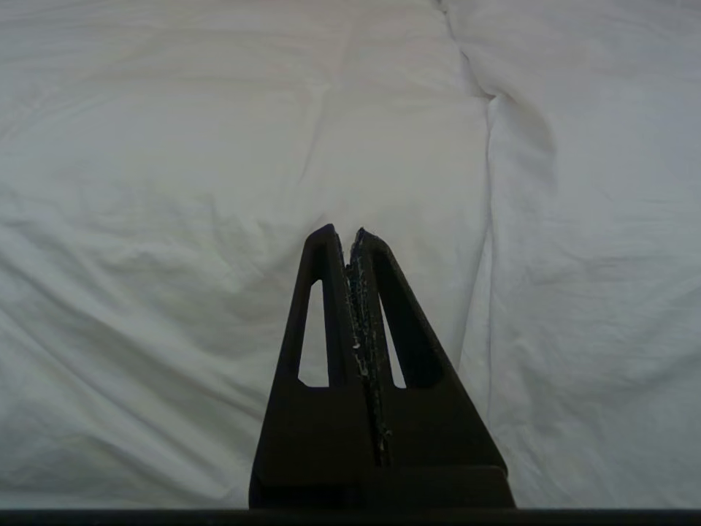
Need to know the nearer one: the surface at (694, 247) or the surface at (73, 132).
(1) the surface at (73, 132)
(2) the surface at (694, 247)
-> (2)
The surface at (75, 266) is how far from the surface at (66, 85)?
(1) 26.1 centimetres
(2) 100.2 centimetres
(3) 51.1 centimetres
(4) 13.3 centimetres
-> (1)
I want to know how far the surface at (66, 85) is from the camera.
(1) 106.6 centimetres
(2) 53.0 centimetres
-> (2)
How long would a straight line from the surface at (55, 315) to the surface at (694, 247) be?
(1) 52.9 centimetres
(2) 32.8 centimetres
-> (1)
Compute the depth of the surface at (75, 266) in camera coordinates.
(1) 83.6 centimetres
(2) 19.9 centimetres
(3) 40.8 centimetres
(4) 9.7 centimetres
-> (3)
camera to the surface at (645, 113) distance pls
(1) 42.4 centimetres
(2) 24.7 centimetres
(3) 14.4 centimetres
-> (1)
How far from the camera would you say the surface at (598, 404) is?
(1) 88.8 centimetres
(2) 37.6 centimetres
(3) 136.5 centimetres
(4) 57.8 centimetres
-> (2)
